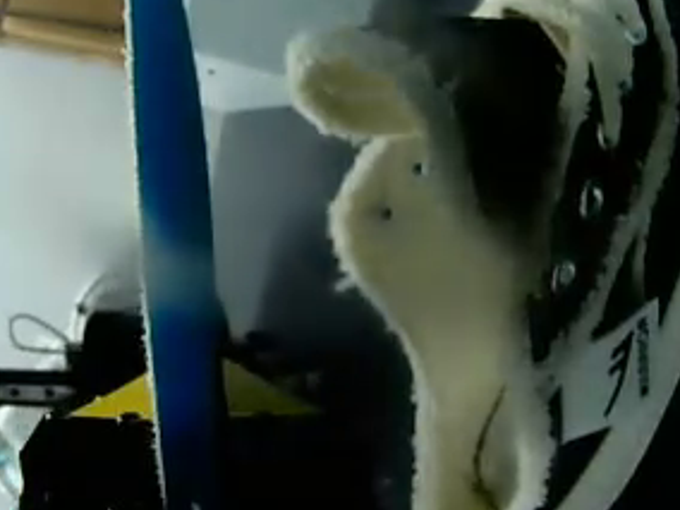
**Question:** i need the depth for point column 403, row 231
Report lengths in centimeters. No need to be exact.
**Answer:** It's about 17 centimeters away.

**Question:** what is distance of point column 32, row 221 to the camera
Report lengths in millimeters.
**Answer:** 1325 millimeters.

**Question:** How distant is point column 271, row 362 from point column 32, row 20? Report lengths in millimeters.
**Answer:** About 1240 millimeters, straight-line.

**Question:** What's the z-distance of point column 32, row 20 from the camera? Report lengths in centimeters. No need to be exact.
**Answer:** That's 109 centimeters.

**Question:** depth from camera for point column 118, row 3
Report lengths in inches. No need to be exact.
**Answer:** It's 46 inches away.

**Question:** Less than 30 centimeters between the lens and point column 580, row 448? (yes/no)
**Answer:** Yes.

